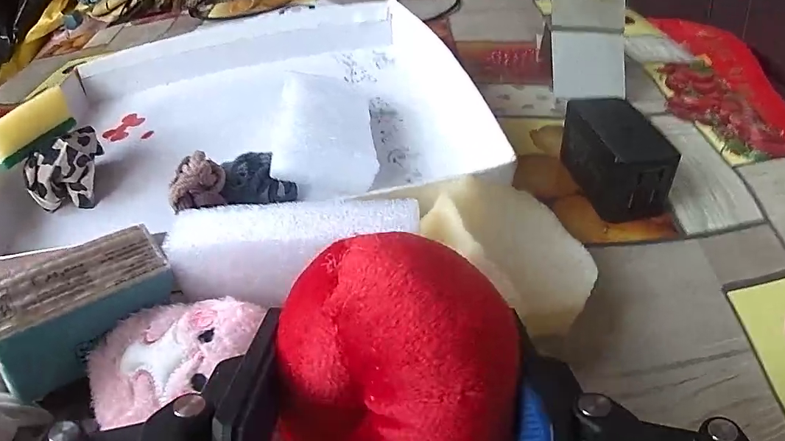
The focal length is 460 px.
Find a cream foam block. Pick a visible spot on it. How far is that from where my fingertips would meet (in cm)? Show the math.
Where the fingertips would meet: at (395, 327), depth ≈ 12.9 cm
Cream foam block: at (515, 254), depth ≈ 13.5 cm
Ahead = object depth − fingertip depth = 13.5 − 12.9 = 0.6 cm
Right of the fingertips ≈ 3.7 cm
Down from the fingertips ≈ -2.0 cm
Distance = √(ahead² + right² + down²) = √(0.6² + 3.7² + (-2.0)²) = 4.2 cm
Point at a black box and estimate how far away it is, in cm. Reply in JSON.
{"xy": [618, 154], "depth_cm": 18.7}
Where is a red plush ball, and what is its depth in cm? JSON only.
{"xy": [398, 364], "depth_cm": 8.5}
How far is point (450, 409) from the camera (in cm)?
8.1
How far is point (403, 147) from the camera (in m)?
0.26
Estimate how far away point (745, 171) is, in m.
0.21
